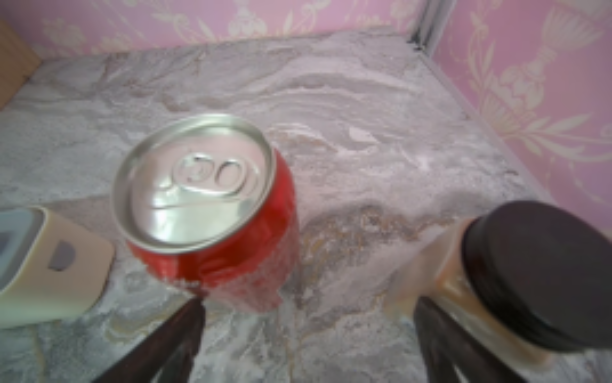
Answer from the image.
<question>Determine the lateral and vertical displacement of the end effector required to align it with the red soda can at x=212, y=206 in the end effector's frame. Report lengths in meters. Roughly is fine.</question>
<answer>left: 0.03m, then up: 0.05m</answer>
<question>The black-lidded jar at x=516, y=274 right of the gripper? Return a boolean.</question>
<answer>true</answer>
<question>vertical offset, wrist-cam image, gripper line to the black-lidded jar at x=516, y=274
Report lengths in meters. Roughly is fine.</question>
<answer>up: 0.04m</answer>
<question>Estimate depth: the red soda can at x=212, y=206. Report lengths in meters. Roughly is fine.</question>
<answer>approx. 0.07m</answer>
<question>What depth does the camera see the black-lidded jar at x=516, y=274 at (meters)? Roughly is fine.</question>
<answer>approx. 0.07m</answer>
